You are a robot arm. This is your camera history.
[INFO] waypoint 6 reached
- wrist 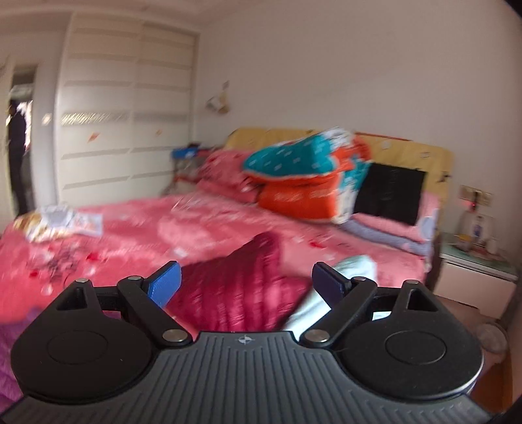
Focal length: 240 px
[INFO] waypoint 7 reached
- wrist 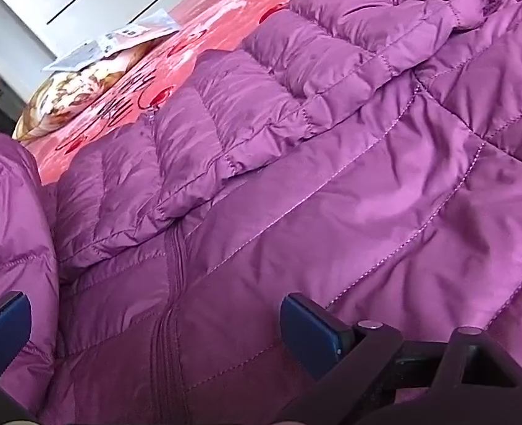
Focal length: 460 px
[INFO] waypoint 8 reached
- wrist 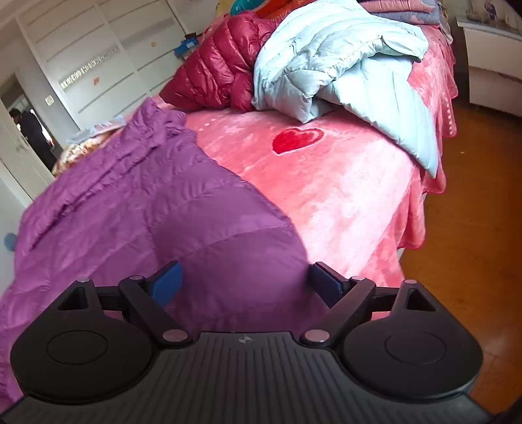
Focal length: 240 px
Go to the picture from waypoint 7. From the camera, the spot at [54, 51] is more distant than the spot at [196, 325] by 1.96 m.
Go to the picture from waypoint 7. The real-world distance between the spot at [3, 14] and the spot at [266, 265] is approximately 2.83 m.
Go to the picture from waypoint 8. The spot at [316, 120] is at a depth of 0.28 m.
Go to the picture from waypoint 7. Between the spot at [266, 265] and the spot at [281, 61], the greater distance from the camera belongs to the spot at [281, 61].
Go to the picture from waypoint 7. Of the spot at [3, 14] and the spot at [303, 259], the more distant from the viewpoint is the spot at [3, 14].
